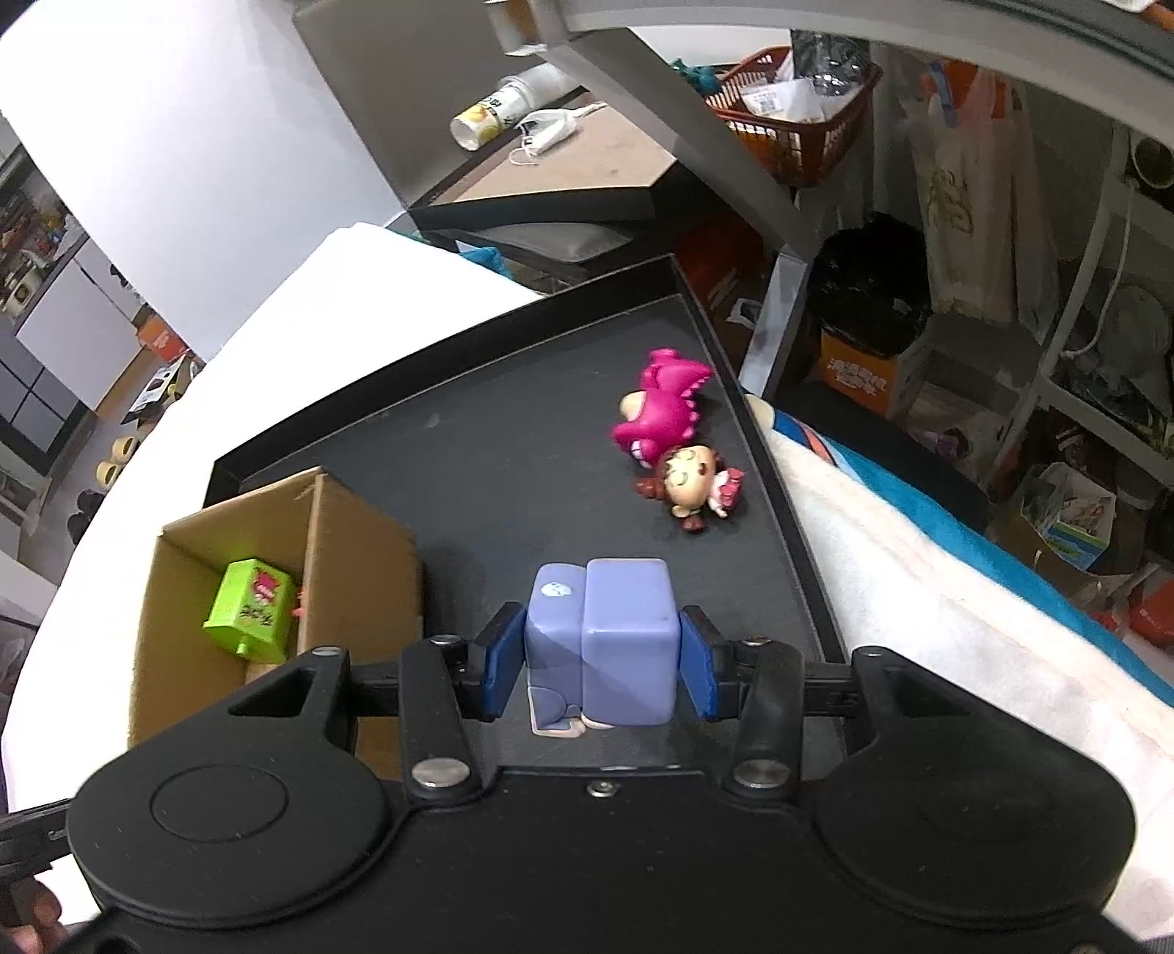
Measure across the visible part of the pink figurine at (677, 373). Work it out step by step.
Real size: about 3.3 cm
Opposite edges: (646, 367), (708, 379)
Size in the image = sqrt((708 - 646)^2 + (379 - 367)^2) = 63 px
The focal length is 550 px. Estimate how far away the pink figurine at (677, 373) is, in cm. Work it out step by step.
Distance from the camera = focal length * real size / size in the image = 550 * 3.3 / 63 = 28.8 cm
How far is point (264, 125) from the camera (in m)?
1.020
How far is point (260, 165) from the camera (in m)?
1.082
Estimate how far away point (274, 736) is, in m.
0.057
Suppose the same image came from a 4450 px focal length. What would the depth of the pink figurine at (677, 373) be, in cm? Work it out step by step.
Distance from the camera = focal length * real size / size in the image = 4450 * 3.3 / 63 = 233.1 cm
